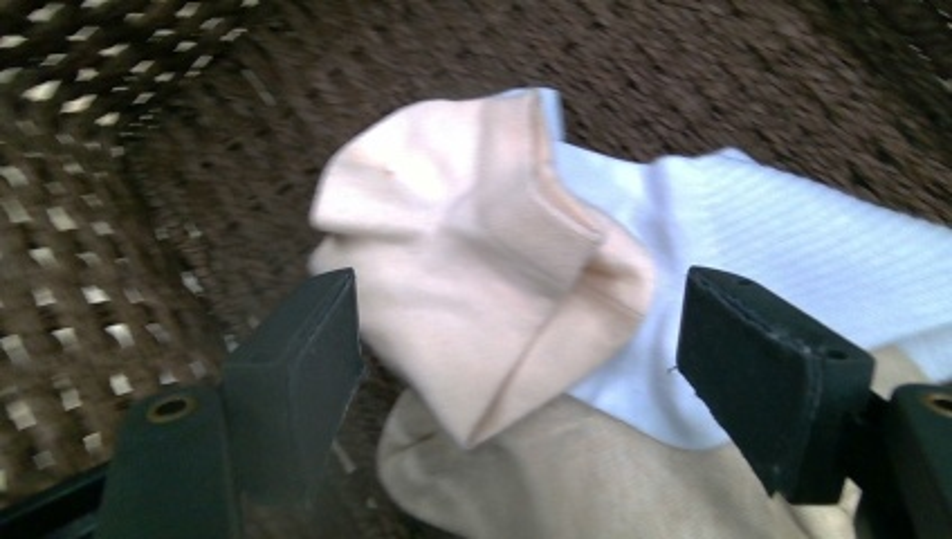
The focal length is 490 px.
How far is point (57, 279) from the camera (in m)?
0.124
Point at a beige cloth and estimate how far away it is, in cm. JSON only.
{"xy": [504, 275], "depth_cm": 14.2}
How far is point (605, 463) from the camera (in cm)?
15.0
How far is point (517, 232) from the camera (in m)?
0.133
